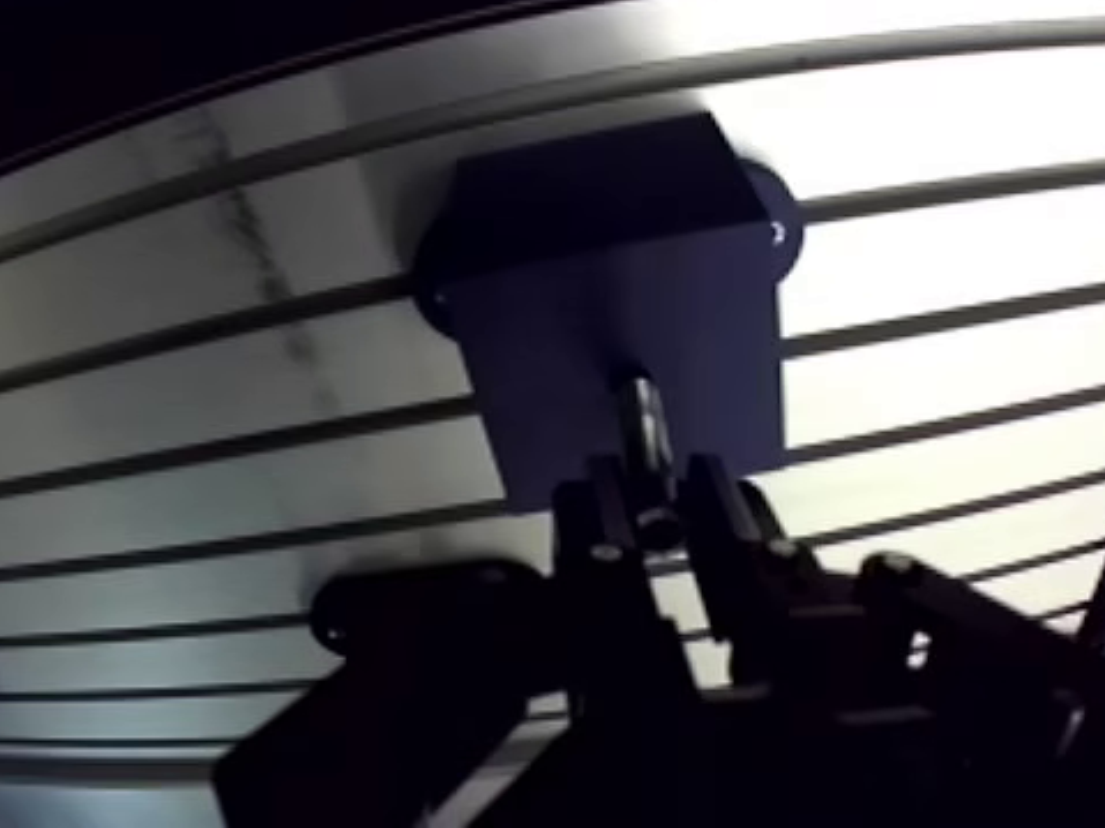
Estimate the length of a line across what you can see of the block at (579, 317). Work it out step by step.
Physical size ≈ 7.5 cm
Opposite edges: (453, 339), (781, 284)
Size in pixels = √((781 − 453)² + (339 − 284)²) = 333 px
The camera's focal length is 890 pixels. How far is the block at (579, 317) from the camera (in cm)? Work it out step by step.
Distance = focal length × physical size / size in pixels = 890 × 7.5 / 333 = 20.0 cm
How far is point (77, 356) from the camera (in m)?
0.297
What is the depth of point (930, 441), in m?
0.312
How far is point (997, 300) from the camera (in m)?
0.278
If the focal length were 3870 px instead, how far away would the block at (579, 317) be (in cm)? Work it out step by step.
Distance = focal length × physical size / size in pixels = 3870 × 7.5 / 333 = 87.2 cm
